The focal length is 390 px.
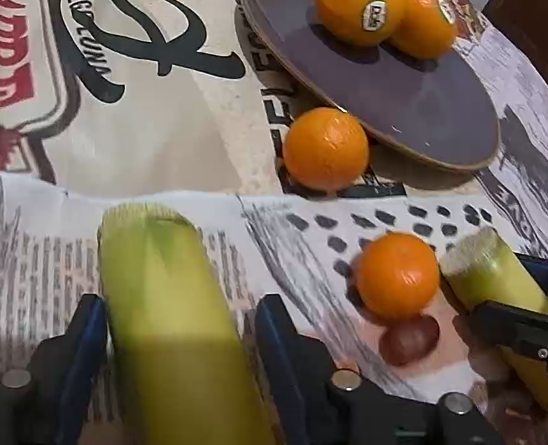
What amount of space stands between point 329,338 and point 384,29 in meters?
0.17

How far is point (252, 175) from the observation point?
16.7 cm

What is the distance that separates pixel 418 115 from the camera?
227mm

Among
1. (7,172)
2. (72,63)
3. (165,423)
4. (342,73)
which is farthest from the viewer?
(342,73)

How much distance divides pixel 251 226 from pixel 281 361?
2.81 inches

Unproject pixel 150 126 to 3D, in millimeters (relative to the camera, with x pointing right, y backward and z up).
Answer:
(-53, -160, 42)

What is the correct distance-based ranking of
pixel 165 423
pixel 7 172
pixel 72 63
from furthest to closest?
1. pixel 72 63
2. pixel 7 172
3. pixel 165 423

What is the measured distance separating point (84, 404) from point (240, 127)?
0.14 meters

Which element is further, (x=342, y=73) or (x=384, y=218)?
(x=342, y=73)

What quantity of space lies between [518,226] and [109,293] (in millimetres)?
238

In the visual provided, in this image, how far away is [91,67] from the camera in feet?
0.53

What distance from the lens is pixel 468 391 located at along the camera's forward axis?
0.487ft

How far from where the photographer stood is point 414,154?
0.18m

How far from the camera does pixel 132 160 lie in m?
0.15

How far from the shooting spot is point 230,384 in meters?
0.10

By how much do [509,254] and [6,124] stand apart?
230mm

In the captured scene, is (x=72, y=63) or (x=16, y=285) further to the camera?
(x=72, y=63)

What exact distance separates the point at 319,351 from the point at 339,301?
58 millimetres

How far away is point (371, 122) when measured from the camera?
0.20 metres

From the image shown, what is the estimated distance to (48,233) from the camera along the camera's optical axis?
11.9cm

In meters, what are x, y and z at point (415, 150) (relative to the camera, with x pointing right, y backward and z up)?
(0.072, -0.185, 0.034)

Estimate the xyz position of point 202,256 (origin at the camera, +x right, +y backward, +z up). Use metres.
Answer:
(-0.022, -0.118, -0.011)

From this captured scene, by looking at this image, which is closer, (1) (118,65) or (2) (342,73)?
(1) (118,65)
